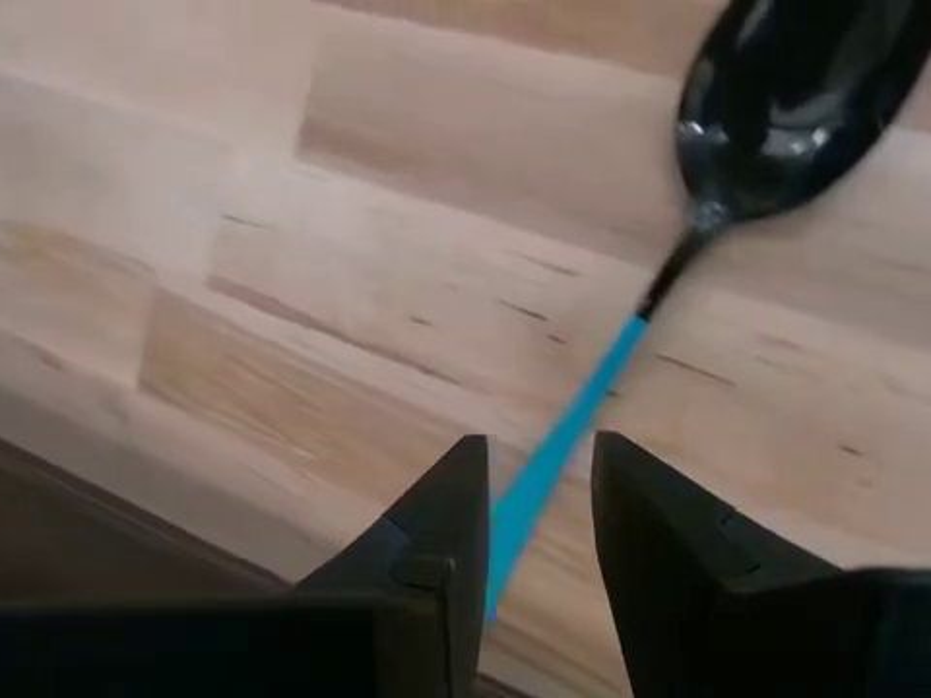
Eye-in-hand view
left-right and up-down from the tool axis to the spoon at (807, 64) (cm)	right: 5.4, up: 6.5
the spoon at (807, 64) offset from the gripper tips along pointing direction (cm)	3.9
